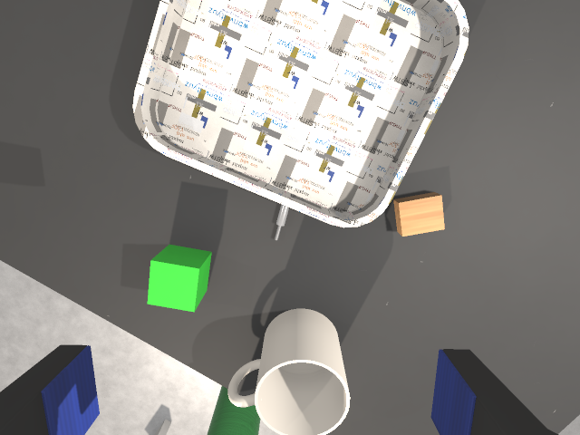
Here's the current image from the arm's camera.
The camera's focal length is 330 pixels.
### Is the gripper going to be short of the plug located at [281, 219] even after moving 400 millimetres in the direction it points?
No.

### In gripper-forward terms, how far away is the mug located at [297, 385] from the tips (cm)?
24.9 centimetres.

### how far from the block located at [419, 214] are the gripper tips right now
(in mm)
281 millimetres.

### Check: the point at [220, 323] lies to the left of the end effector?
Yes.

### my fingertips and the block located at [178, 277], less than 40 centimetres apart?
Yes.

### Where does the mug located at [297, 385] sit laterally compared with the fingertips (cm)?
1.5 centimetres right.

